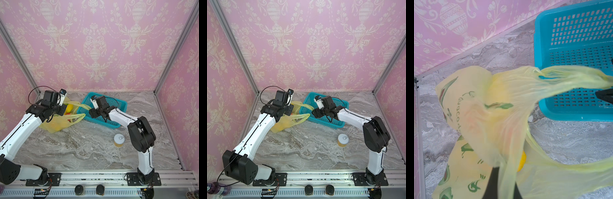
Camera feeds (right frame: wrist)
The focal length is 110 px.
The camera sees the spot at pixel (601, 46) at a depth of 0.358 m.
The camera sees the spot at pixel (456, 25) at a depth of 0.364 m.
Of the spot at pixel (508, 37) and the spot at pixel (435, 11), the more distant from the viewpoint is the spot at pixel (508, 37).
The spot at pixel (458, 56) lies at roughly 0.443 m from the camera.
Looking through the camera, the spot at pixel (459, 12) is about 0.333 m away.
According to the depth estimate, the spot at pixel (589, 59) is 0.353 m from the camera.
